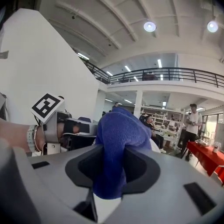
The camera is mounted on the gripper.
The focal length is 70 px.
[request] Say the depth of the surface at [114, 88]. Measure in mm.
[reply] Approximately 4081 millimeters.
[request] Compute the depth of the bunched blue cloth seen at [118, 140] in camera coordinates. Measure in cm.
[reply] 8.8 centimeters, roughly.
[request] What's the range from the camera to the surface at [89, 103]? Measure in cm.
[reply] Estimated at 217.3 centimeters.
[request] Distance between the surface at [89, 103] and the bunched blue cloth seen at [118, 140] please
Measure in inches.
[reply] Somewhere around 88.4 inches.
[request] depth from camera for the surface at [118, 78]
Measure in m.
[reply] The surface at [118, 78] sits about 4.702 meters away.
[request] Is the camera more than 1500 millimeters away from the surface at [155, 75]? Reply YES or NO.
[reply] YES.
